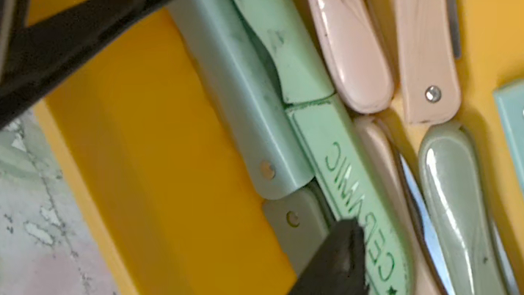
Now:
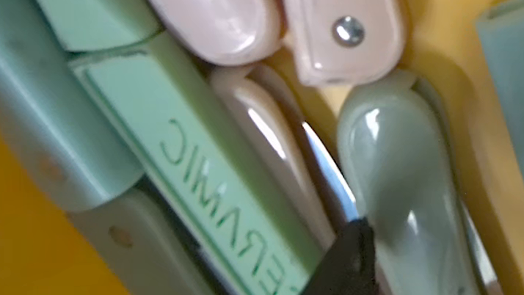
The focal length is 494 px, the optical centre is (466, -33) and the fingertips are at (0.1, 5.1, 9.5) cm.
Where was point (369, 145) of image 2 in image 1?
[438, 159]
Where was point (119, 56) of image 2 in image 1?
[315, 104]
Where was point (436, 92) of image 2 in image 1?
[471, 132]
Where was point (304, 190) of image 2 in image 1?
[397, 190]
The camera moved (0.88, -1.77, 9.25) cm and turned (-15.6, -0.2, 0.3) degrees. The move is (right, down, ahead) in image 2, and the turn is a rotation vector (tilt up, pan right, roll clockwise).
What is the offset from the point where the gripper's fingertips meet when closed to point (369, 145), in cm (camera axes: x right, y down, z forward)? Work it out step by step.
In image 1: (438, 159)
Lens distortion: small, but non-square pixels can throw off triangulation
Depth ≈ 9.6 cm
Right of the camera ≈ -1.9 cm
Down from the camera ≈ 3.2 cm
Offset = (right, down, depth) − fingertips = (-1.9, 3.2, 9.6) − (0.1, 5.1, 9.5) = (-2.0, -1.9, 0.1) cm
Between the fingers? maybe
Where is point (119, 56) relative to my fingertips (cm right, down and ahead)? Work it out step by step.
In image 1: (315, 104)
Lens distortion: small
Without the rotation = (315, 104) rotated by (15.6, 0.2, -0.3) degrees = (323, -33)
Disparity in x = 323 − 119 = 204 px
Pixels from centre = 323 − 466 = -143 px
Depth = (focal length × move right − pixels from centre × move ahead) / disparity = (494 × 0.88 − (-143) × 9.25) / 204 = (434.72 − (-1322.75)) / 204 = 1757.47 / 204 = 8.6 cm
Right of the camera ≈ -6.1 cm
Down from the camera ≈ 1.4 cm
Offset = (right, down, depth) − fingertips = (-6.1, 1.4, 8.6) − (0.1, 5.1, 9.5) = (-6.2, -3.7, -0.9) cm
Between the fingers? no
